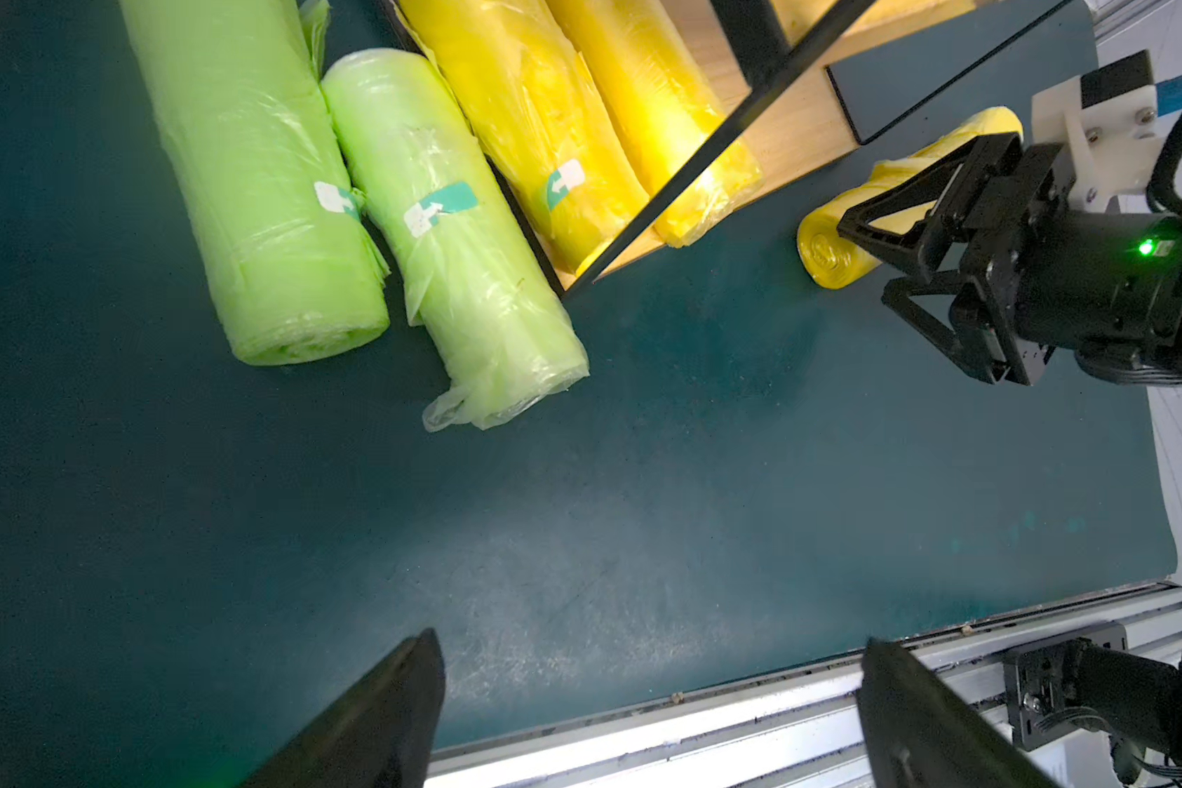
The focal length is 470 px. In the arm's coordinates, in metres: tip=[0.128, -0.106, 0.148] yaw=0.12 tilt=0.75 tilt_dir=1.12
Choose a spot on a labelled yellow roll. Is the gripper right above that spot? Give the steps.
Labelled yellow roll: at (499, 48)
Going straight down, the gripper lands at: (515, 558)
Gap right in the picture: about -0.025 m
Gap up in the picture: about 0.191 m
Picture right, in the arm's axes = (cos(yaw), sin(yaw)) = (cos(0.12), sin(0.12)) = (0.993, 0.120)
Picture up, in the arm's axes = (-sin(yaw), cos(yaw)) = (-0.120, 0.993)
Move = gap right * picture right + gap up * picture up = -0.025 * (0.993, 0.120) + 0.191 * (-0.120, 0.993) = (-0.048, 0.187) m
Target = tip + move = (0.128, -0.106) + (-0.048, 0.187) = (0.080, 0.081) m
Length of the move = sqrt((-0.048)^2 + 0.187^2) = 0.193 m
Lined up (within 0.02 m)? 0.193 >= 0.02, so no
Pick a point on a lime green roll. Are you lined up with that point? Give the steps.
Lime green roll: at (292, 262)
Going straight down, the gripper lands at: (515, 558)
Gap right in the picture: about -0.086 m
Gap up in the picture: about 0.101 m
Picture right, in the arm's axes = (cos(yaw), sin(yaw)) = (cos(0.12), sin(0.12)) = (0.993, 0.120)
Picture up, in the arm's axes = (-sin(yaw), cos(yaw)) = (-0.120, 0.993)
Move = gap right * picture right + gap up * picture up = -0.086 * (0.993, 0.120) + 0.101 * (-0.120, 0.993) = (-0.098, 0.090) m
Target = tip + move = (0.128, -0.106) + (-0.098, 0.090) = (0.030, -0.016) m
Length of the move = sqrt((-0.098)^2 + 0.090^2) = 0.133 m
Lined up (within 0.02 m)? 0.133 >= 0.02, so no
